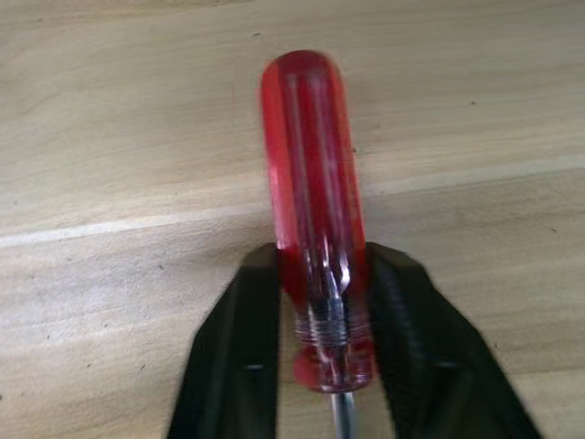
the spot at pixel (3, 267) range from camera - 11 cm
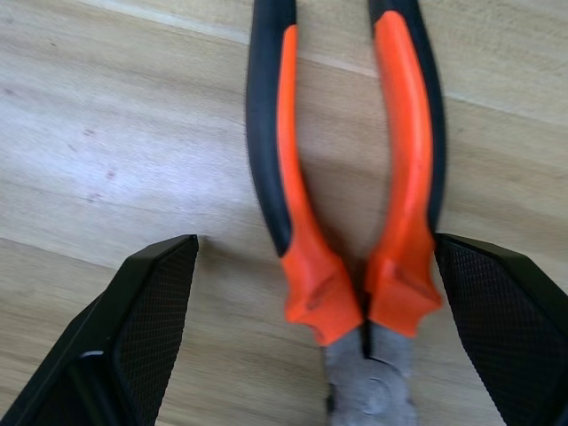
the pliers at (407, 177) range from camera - 9 cm
